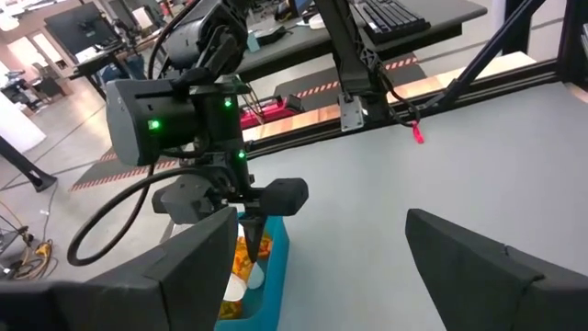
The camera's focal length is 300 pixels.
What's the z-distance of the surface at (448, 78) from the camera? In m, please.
0.699
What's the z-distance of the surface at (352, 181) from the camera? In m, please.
0.557
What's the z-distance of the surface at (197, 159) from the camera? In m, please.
0.320
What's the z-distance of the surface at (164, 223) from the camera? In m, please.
2.148
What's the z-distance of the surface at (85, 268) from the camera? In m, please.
2.075
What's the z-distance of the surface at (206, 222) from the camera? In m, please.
0.091
